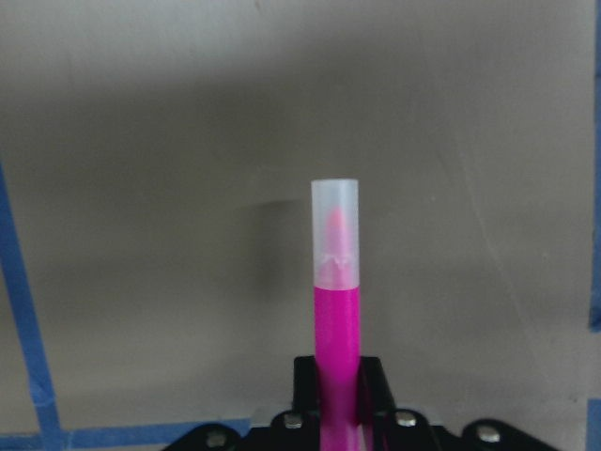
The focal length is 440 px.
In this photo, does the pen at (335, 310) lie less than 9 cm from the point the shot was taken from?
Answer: no
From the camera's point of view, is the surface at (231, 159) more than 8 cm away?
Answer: yes
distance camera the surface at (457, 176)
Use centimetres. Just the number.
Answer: 17.0
